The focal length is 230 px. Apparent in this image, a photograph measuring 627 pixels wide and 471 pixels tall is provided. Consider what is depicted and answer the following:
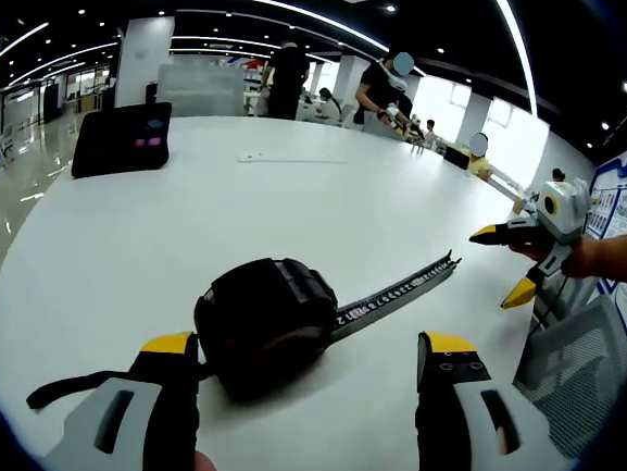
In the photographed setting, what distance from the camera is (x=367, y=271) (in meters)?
0.269

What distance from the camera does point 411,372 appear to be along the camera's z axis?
6.57 inches

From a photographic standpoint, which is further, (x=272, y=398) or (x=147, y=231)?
(x=147, y=231)

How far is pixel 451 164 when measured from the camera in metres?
1.469

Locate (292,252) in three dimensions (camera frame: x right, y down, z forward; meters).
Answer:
(-0.024, 0.020, 0.267)

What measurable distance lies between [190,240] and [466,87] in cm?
638.5

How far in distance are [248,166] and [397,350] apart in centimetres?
41.5

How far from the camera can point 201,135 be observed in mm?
585

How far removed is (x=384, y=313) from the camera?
215mm

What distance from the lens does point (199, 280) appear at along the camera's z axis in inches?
7.90

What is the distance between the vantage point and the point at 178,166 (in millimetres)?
384

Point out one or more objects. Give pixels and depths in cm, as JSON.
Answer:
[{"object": "case", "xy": [264, 314], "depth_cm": 9.8}, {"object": "blade", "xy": [398, 290], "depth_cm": 23.5}]

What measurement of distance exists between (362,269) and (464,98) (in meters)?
6.171

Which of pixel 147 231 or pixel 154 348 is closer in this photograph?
pixel 154 348

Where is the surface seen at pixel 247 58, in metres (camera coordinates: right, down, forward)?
(-1.923, -5.050, 4.955)

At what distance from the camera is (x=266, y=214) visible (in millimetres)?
318

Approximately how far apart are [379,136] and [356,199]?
1183mm
